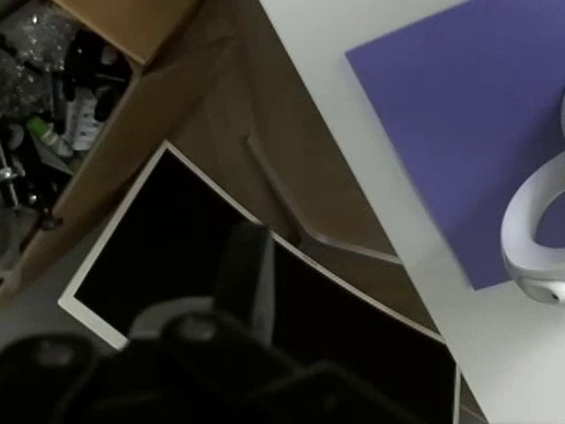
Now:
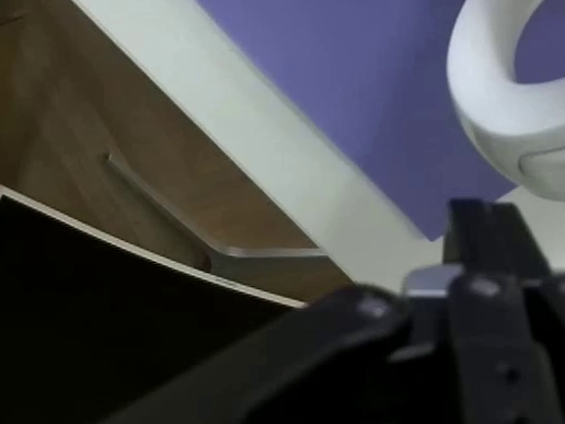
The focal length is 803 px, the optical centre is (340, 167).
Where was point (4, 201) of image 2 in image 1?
[167, 153]
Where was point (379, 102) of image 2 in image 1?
[467, 205]
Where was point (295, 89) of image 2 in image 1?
[422, 185]
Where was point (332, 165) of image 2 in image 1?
[429, 230]
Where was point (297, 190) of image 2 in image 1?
[405, 238]
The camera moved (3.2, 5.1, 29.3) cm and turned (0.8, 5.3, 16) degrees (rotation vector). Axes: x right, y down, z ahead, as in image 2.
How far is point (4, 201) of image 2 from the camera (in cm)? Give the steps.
Same point in image 1: (167, 153)
Lens distortion: small
With the camera's turn undone = (167, 153) rotated by (-0.8, -5.3, -16) degrees = (93, 224)
Parallax in x = 93 - 4 = 89 px
Pixels from centre = 93 - 340 = -247 px
Depth = (focal length * move right - pixels from centre * move ahead) / parallax = (803 * 3.2 - (-247) * 29.3) / 89 = (2569.6 - (-7237.1)) / 89 = 9806.7 / 89 = 110.2 cm
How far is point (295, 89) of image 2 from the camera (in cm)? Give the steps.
Same point in image 1: (422, 185)
Lens distortion: small
With the camera's turn undone = (422, 185) rotated by (-0.8, -5.3, -16) degrees = (352, 183)
Parallax in y = 183 - 89 = 94 px
Pixels from centre = 183 - 167 = 16 px
Depth = (focal length * move down - pixels from centre * move ahead) / parallax = (803 * 5.1 - 16 * 29.3) / 94 = (4095.3 - 468.8) / 94 = 3626.5 / 94 = 38.6 cm
